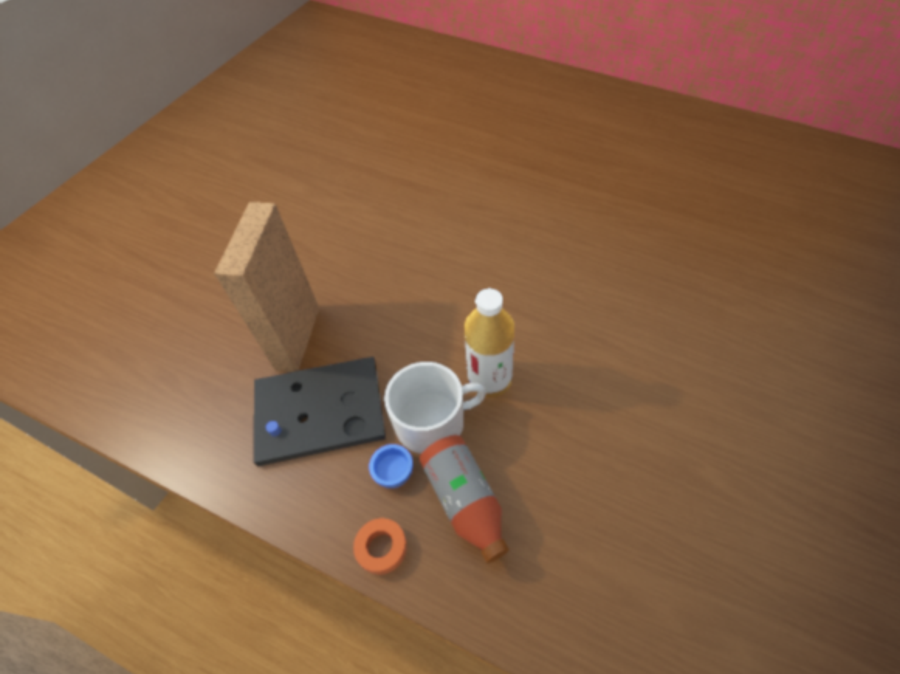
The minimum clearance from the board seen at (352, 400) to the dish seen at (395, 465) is 2.0 centimetres.
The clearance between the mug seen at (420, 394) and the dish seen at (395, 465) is 0.8 centimetres.
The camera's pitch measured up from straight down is 34 deg.
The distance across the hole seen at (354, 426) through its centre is 3.0 centimetres.
